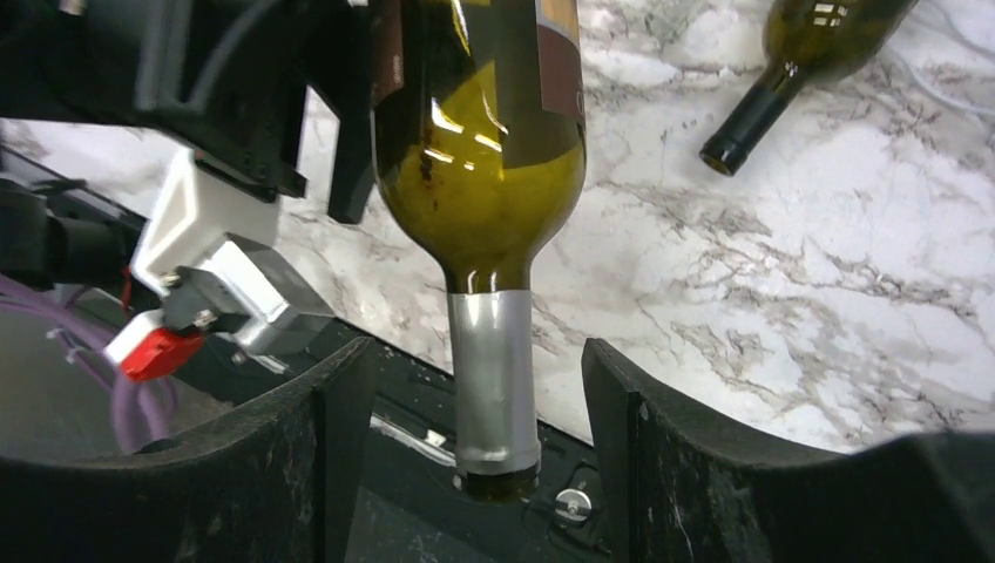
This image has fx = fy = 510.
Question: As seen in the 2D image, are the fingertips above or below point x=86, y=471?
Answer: Above.

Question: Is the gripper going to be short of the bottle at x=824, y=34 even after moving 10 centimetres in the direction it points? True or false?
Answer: True.

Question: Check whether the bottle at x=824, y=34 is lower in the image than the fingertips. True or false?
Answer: False.

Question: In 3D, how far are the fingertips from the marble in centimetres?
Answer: 31.8 centimetres.

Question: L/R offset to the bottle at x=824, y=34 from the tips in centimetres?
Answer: 20.8 centimetres right.

